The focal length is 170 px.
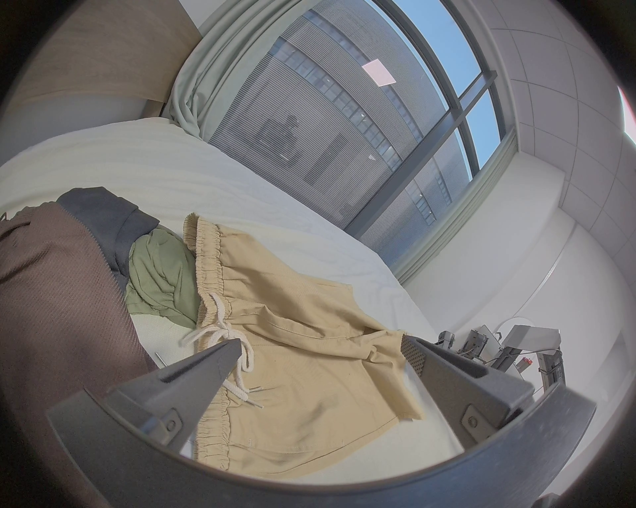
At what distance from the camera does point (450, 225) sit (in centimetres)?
161.3

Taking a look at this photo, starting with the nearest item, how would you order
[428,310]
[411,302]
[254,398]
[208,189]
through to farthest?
1. [254,398]
2. [208,189]
3. [411,302]
4. [428,310]

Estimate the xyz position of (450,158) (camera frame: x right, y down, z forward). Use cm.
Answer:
(130.3, -95.4, 129.1)

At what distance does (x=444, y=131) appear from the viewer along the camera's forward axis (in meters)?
1.065

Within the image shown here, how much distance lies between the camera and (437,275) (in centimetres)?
183.6

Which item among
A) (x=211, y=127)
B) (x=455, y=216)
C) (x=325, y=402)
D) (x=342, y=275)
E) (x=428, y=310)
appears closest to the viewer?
(x=325, y=402)

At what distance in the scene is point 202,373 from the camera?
5.3 centimetres

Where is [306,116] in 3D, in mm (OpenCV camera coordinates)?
(-70, -875, 904)

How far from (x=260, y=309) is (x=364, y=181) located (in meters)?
1.392

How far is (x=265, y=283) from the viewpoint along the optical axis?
188mm

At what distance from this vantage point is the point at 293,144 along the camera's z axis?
39.35 inches

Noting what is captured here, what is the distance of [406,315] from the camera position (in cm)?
76.1

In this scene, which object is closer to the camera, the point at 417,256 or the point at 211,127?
the point at 211,127

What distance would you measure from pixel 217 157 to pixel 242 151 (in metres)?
0.352

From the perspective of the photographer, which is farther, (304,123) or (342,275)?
(304,123)

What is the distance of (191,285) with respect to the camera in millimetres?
164

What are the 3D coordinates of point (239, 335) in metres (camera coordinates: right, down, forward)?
(-0.085, 0.087, 0.167)

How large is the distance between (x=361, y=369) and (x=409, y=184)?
5.024 ft

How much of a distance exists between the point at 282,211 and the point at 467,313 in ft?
7.215

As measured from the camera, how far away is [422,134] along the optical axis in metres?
1.172

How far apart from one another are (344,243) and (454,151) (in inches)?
60.46

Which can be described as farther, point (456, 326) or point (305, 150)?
point (456, 326)

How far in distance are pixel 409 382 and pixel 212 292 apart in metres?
0.491
